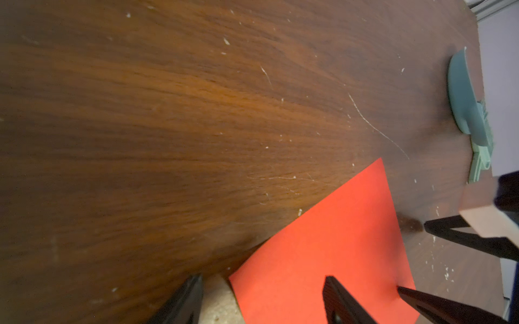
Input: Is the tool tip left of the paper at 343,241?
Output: yes
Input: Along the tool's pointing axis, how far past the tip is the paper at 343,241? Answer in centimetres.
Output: 5.5 centimetres
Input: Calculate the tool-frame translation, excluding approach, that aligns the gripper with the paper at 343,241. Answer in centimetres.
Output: right 7.2 centimetres, then down 3.0 centimetres
